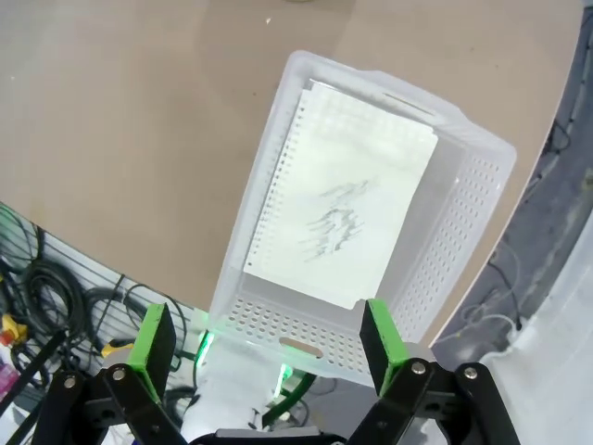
Looking at this photo, is the basket at pixel x=468, y=191 or point x=555, y=276 farther from where the picture was taken?

Point x=555, y=276.

Can you see the paper? (Y/N)

Y.

